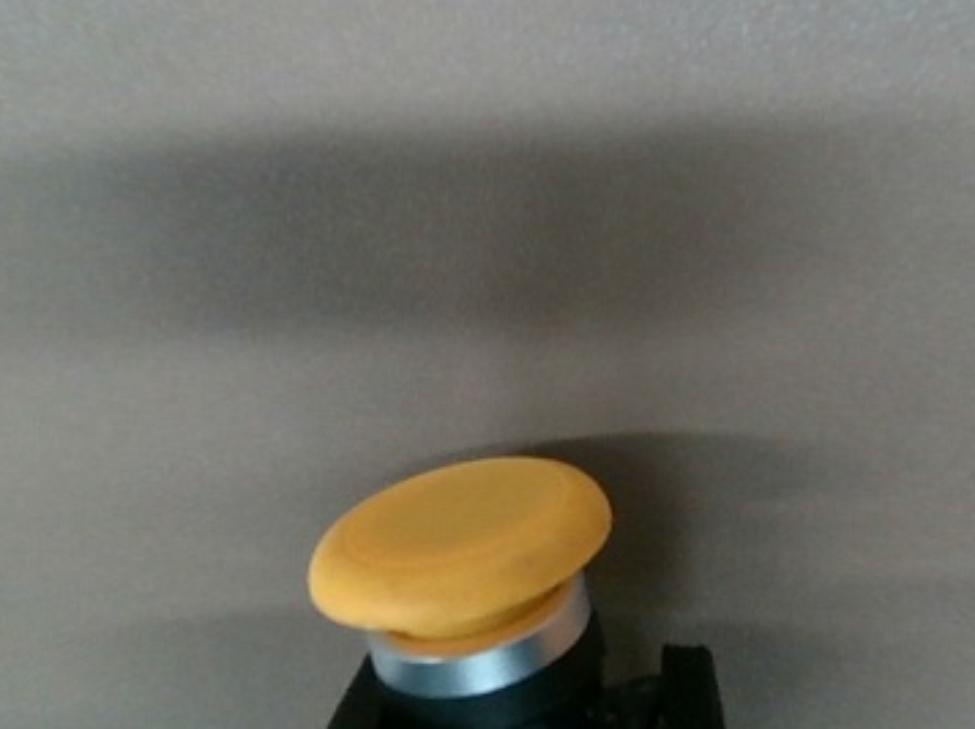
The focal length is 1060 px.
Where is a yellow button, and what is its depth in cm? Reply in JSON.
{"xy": [454, 550], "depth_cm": 12.5}
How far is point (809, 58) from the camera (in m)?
0.133
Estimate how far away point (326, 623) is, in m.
0.161
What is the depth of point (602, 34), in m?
0.134
